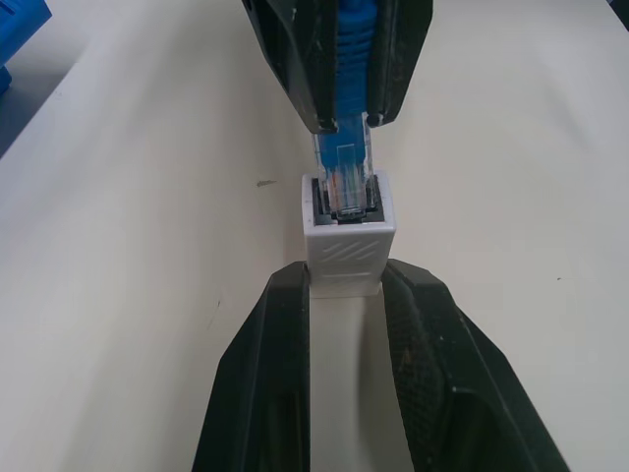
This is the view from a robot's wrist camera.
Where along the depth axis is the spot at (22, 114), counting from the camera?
Its depth is about 16.0 centimeters.
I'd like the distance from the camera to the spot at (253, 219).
Close to 12.5 centimeters.
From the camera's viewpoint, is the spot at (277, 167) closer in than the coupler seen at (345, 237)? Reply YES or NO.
NO
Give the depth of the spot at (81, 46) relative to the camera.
Roughly 18.7 centimeters.
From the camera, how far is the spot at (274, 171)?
It's 13.8 centimeters away.
